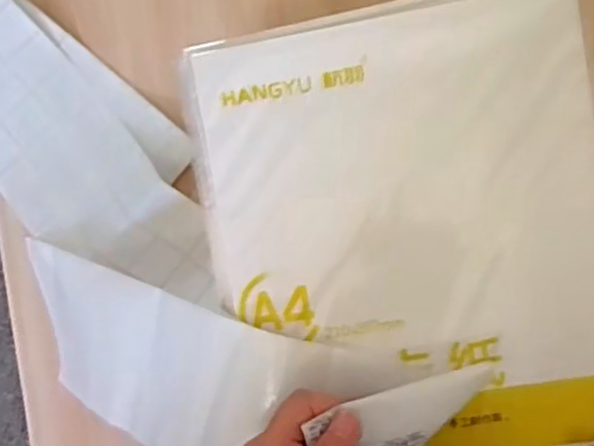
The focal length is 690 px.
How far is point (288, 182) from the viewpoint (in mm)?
395

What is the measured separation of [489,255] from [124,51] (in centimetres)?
30.4

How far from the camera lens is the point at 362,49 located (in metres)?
0.387

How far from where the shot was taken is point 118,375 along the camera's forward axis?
455mm

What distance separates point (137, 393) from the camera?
1.451 ft

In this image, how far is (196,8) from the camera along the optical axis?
51.7 centimetres

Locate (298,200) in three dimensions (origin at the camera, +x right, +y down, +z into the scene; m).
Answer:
(0.001, -0.012, 0.394)

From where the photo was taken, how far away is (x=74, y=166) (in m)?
0.505

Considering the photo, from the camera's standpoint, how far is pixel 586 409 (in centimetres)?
36.8

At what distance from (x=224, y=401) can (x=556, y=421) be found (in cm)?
18.6

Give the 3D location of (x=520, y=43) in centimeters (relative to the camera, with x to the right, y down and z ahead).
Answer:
(11.9, -9.4, 37.5)

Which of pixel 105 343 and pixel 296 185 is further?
pixel 105 343

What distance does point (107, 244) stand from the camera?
1.590 ft

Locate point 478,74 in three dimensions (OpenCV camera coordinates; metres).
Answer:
(0.098, -0.079, 0.379)

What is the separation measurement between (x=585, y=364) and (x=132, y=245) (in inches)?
11.79

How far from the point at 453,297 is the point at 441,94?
0.367 feet

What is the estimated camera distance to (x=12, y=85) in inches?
20.27

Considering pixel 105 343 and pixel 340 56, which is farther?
pixel 105 343

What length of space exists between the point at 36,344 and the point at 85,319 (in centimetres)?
6.5

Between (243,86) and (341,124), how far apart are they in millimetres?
59
